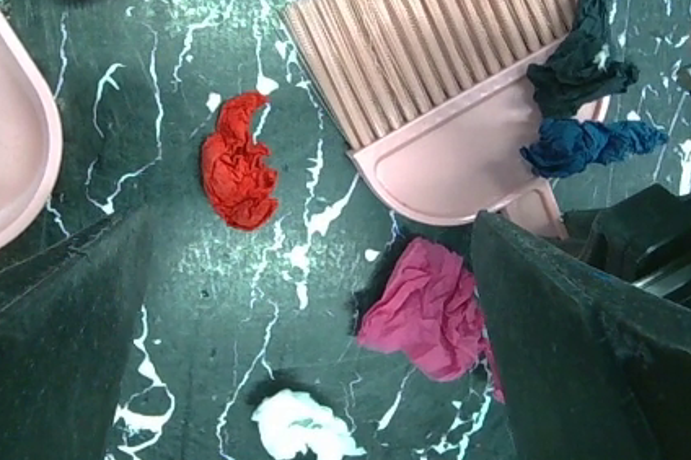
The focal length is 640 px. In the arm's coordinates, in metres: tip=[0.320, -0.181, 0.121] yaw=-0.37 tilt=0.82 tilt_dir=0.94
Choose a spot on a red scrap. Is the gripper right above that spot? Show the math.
Red scrap: at (238, 178)
Spot straight below the gripper: (249, 176)
Offset right in the picture ≈ -0.003 m
Offset up in the picture ≈ 0.000 m
Picture right, in the arm's axes = (cos(yaw), sin(yaw)) = (cos(-0.37), sin(-0.37)) = (0.932, -0.362)
Picture up, in the arm's axes = (-sin(yaw), cos(yaw)) = (0.362, 0.932)
Move = offset right · picture right + offset up · picture up = -0.003 · (0.932, -0.362) + 0.000 · (0.362, 0.932) = (-0.003, 0.001) m
Target = tip + move = (0.320, -0.181) + (-0.003, 0.001) = (0.317, -0.180) m
Length of the move = √((-0.003)² + 0.001²) = 0.003 m
Lined up (within 0.02 m)? 0.003 < 0.02, so yes
